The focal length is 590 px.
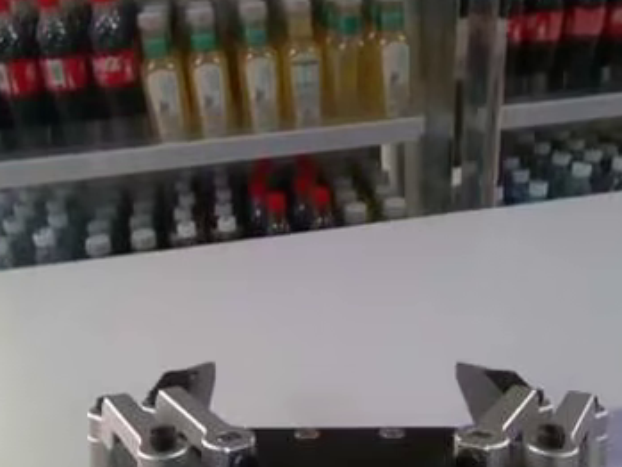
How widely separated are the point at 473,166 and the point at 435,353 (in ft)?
2.096

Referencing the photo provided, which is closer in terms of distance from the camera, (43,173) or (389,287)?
(389,287)

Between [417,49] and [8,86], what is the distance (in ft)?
2.035

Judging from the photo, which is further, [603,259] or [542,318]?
[603,259]

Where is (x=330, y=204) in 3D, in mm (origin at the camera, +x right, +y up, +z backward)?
(33, 50, -1002)

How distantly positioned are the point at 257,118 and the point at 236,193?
0.760ft

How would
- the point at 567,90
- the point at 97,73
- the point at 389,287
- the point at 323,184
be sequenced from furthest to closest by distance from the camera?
the point at 323,184
the point at 567,90
the point at 97,73
the point at 389,287

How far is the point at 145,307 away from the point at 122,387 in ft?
0.228

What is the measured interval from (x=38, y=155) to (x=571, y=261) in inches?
30.49

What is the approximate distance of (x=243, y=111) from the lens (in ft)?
3.056

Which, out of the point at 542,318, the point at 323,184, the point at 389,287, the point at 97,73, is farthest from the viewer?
the point at 323,184

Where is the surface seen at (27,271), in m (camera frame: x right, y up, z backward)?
(-0.190, -0.026, -0.391)

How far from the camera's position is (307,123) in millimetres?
938

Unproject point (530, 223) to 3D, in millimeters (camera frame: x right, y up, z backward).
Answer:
(155, 7, -418)

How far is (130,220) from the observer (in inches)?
40.43

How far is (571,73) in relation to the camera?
39.26 inches

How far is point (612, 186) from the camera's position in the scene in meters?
1.070

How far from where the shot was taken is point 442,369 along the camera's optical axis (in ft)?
0.934

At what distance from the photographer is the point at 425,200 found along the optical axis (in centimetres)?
102.7

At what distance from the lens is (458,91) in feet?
2.815

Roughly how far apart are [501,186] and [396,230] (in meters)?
0.787

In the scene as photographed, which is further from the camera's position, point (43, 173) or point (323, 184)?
point (323, 184)

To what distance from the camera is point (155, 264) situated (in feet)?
1.285
